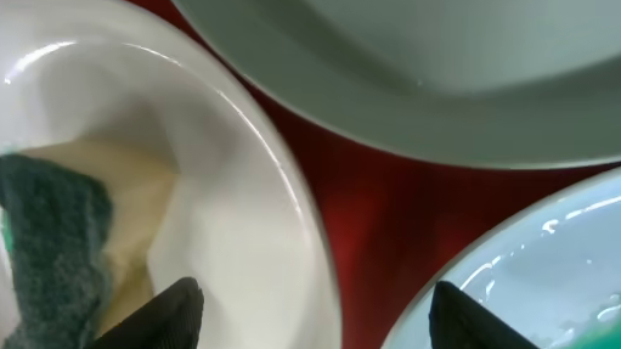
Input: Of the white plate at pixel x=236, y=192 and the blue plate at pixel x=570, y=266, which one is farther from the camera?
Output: white plate
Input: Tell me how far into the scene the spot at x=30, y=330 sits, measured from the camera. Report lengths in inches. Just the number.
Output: 5.0
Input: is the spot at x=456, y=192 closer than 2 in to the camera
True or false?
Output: false
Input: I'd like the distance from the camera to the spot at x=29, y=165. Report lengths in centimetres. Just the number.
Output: 11.3
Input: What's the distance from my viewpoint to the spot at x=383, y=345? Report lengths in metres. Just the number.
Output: 0.121
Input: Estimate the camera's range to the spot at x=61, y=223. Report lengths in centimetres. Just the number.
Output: 11.6
